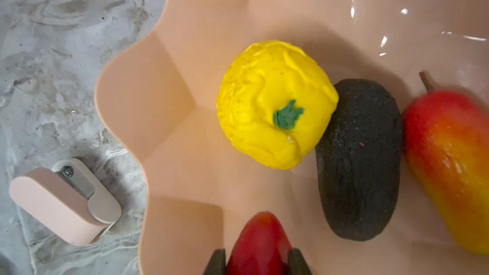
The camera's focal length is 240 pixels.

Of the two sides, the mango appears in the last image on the right.
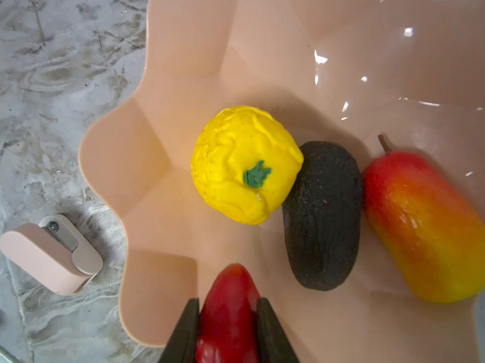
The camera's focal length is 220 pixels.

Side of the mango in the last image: right.
